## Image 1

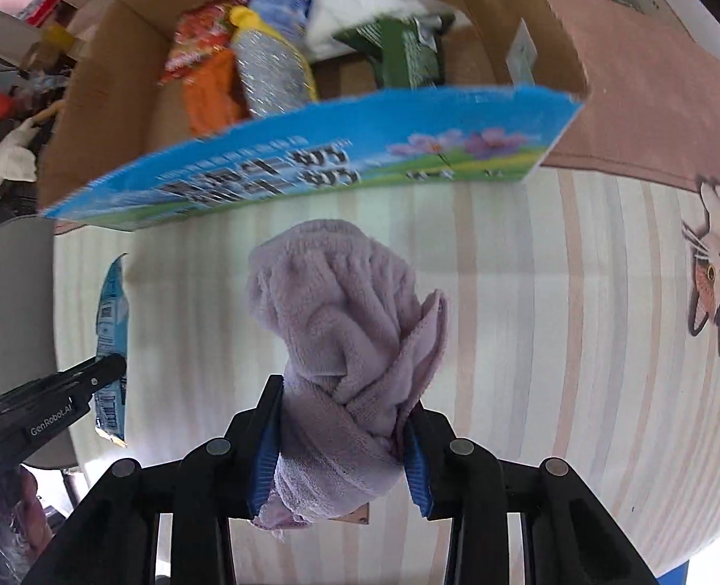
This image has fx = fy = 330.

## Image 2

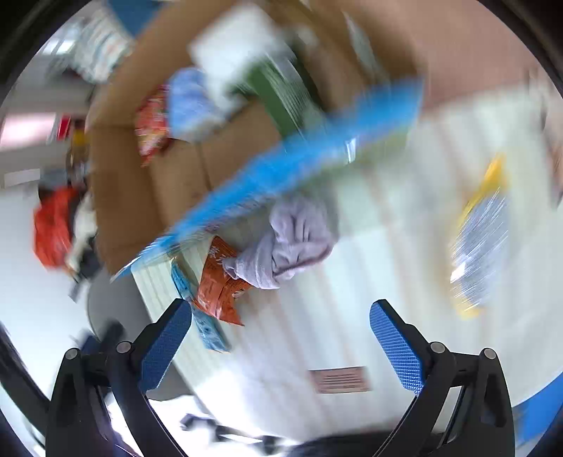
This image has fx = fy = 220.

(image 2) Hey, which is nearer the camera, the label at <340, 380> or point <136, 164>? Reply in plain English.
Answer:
The label at <340, 380> is closer.
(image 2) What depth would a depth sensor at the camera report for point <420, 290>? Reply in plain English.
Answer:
0.171 m.
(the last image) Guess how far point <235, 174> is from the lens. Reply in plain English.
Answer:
Looks like 0.227 m.
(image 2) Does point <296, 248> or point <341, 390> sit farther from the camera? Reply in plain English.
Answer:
Farther: point <341, 390>
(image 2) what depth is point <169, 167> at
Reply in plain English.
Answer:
It's roughly 0.281 m from the lens.
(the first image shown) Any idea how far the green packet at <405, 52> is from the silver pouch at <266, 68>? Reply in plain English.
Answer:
Best guess: 0.088 m.
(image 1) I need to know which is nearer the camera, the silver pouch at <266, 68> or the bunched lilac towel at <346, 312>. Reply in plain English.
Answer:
The bunched lilac towel, it seems.
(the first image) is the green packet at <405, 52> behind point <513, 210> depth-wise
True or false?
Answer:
false
